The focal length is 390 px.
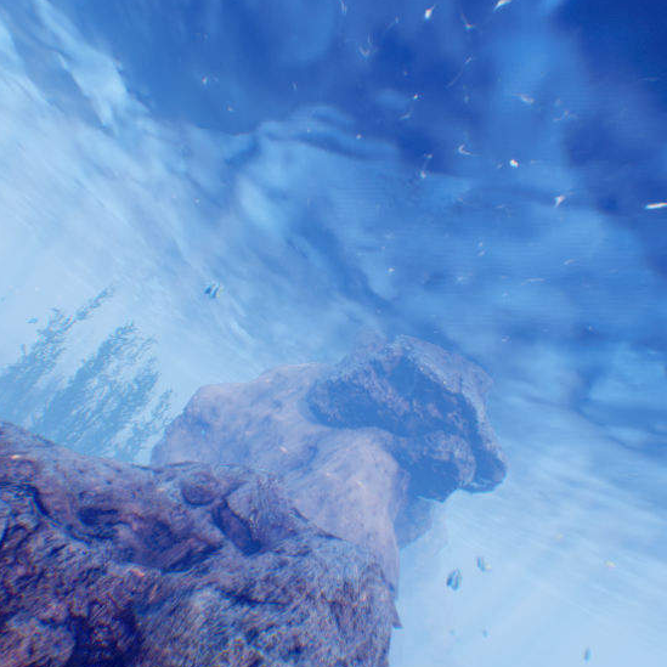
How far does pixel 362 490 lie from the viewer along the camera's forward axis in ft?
37.6

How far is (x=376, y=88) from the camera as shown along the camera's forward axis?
789cm

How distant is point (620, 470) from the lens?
1531 cm

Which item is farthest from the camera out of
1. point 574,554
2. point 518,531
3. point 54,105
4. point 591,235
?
point 518,531

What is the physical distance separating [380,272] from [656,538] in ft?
64.1

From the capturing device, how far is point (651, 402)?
11.1m

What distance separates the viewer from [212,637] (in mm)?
3771

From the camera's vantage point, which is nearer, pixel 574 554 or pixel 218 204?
pixel 218 204

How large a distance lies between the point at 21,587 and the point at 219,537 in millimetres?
2278

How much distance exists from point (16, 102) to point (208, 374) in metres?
44.5

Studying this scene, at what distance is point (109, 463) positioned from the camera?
232 inches

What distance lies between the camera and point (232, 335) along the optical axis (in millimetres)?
31033

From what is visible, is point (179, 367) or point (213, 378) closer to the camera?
point (213, 378)

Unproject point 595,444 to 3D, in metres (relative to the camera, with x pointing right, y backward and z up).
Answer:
(9.94, -14.64, -4.19)

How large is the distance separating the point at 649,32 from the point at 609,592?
44033 mm

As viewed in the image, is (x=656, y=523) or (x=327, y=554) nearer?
(x=327, y=554)

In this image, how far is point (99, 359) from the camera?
17.4m

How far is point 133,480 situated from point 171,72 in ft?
34.7

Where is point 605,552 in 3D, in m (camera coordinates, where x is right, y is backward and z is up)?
(17.62, -25.01, -14.16)

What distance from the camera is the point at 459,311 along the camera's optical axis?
12.5 metres

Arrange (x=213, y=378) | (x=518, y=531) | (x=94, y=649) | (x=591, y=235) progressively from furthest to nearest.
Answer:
(x=213, y=378), (x=518, y=531), (x=591, y=235), (x=94, y=649)

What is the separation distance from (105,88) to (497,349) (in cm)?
1567

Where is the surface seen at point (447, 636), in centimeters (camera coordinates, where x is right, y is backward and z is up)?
(961, -3261, -2546)
